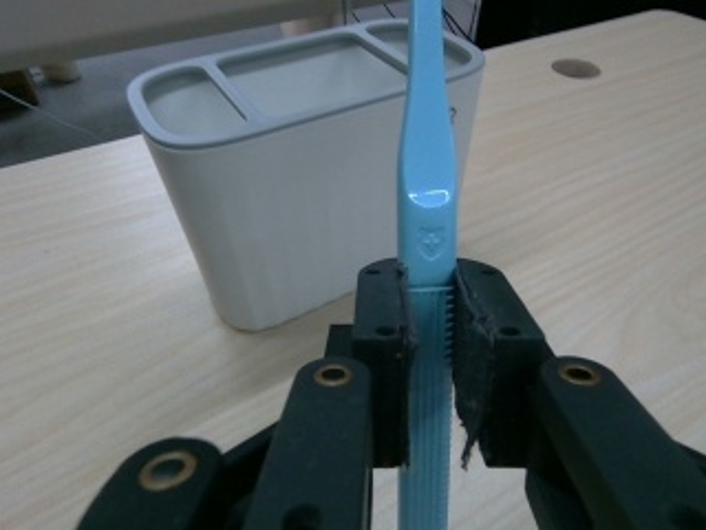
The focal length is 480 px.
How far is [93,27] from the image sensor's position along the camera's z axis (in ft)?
4.41

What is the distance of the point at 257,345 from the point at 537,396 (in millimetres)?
193

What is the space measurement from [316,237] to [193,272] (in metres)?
0.10

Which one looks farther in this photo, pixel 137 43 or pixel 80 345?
pixel 137 43

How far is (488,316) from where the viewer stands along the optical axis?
0.259 feet

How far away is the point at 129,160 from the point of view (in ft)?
1.24

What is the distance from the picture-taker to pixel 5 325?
26.0cm

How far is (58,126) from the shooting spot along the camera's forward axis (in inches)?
68.82

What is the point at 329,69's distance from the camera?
25.2 cm

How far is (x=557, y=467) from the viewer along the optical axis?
65 millimetres

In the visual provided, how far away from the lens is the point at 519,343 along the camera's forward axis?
72mm

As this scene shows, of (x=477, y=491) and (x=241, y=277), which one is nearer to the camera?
(x=477, y=491)

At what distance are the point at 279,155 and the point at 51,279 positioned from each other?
0.600 ft

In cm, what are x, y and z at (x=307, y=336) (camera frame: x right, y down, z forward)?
(-2.3, 3.7, 24.9)

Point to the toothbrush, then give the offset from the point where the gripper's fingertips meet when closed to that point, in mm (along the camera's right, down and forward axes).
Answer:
[429,166], offset (-3, -26, -21)

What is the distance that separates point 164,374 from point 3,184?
0.753 ft

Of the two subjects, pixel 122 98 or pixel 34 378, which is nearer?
pixel 34 378

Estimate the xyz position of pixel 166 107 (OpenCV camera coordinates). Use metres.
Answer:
(-0.082, -0.069, 0.217)
